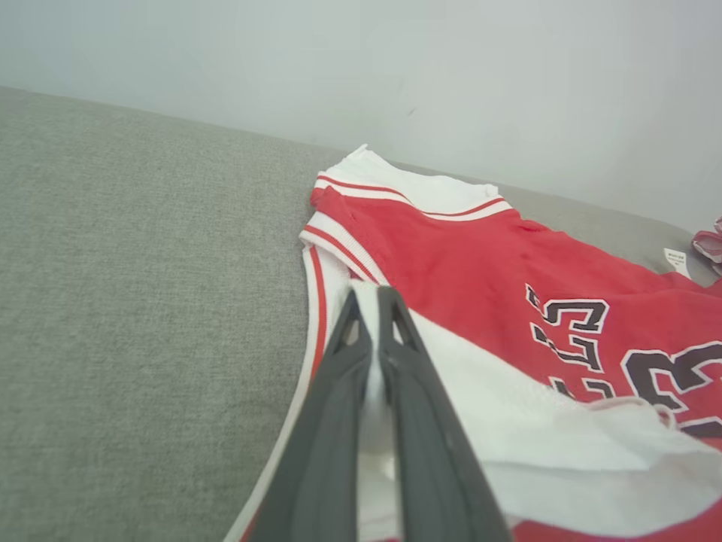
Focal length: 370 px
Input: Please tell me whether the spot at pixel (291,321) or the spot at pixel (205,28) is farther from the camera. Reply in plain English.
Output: It's the spot at pixel (205,28).
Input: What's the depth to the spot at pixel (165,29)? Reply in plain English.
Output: It's roughly 0.374 m from the lens.
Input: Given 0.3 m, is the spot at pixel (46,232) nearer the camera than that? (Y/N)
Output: Y.
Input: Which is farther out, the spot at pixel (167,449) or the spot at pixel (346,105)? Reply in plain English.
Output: The spot at pixel (346,105) is the farther one.
